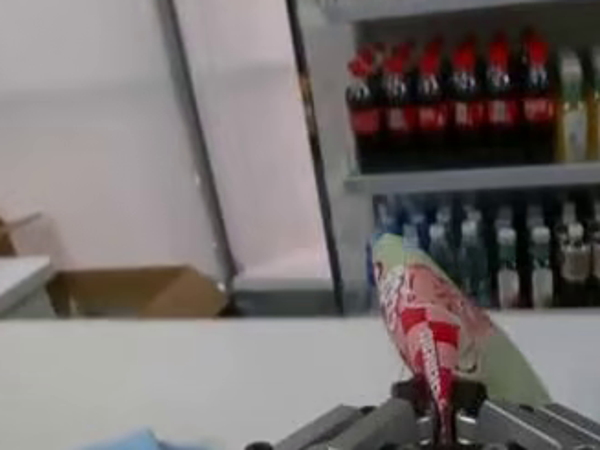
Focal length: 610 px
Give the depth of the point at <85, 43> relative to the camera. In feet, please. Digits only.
6.8

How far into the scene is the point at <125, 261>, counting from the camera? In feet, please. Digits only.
7.8

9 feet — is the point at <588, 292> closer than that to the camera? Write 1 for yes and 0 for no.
1

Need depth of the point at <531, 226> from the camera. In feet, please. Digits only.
4.2

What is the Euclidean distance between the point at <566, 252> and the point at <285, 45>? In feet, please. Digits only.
3.4

